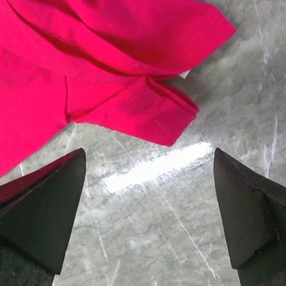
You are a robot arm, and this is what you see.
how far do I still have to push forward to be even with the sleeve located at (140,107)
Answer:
Around 0.037 meters to go.
